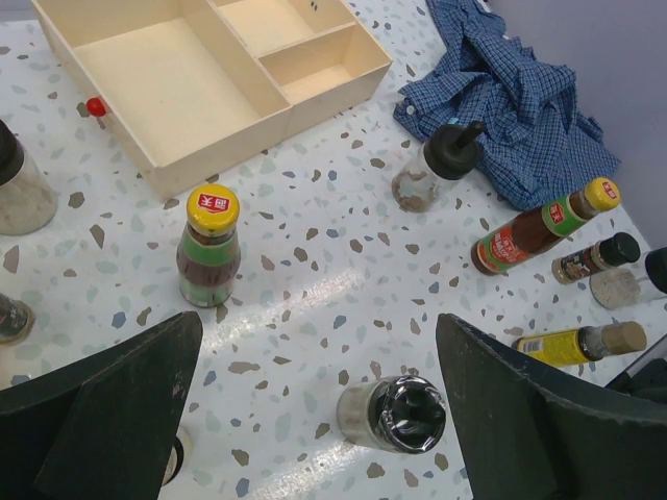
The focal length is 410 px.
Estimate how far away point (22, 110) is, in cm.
43.0
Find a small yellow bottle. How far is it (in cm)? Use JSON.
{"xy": [568, 348], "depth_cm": 43.6}
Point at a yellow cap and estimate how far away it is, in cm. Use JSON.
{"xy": [214, 208], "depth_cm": 25.8}
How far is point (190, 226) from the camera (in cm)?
27.4
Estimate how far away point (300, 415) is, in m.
0.411
